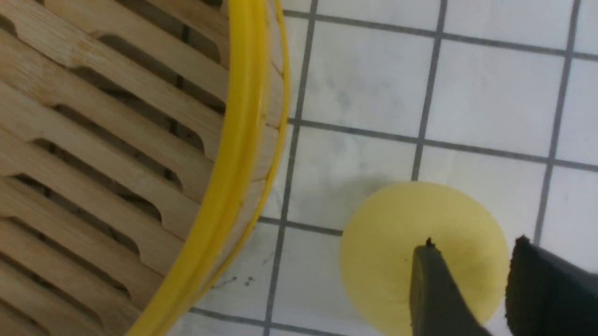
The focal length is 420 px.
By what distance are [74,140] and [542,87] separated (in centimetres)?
16.6

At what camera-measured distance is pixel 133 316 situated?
0.466ft

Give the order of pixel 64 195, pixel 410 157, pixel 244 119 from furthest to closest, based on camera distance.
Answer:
pixel 410 157 → pixel 64 195 → pixel 244 119

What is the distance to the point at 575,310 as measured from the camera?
0.083 meters

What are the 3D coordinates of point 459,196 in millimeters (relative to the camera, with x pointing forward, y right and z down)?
(133, 47, 6)

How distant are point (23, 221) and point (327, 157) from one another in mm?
110

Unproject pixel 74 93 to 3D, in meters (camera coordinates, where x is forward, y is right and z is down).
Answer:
(0.140, -0.077, -0.027)

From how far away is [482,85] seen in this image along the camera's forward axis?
159 millimetres

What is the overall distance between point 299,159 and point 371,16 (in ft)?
0.198

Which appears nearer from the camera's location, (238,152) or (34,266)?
(238,152)

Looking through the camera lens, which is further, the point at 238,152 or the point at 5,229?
the point at 5,229

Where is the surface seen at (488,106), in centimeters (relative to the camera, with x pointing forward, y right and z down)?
(15.9, 6.8, -2.6)

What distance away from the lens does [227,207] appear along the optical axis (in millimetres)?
102

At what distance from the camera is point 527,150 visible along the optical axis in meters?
0.159

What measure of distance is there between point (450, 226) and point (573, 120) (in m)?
0.072

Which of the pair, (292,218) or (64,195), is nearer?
(64,195)

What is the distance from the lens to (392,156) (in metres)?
0.162

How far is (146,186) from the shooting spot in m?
0.140

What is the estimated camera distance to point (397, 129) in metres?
0.161

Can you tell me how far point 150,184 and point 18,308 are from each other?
0.064m

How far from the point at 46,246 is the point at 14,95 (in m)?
0.052

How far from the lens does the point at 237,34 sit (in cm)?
9.8

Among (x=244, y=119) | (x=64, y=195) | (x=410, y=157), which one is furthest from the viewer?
(x=410, y=157)
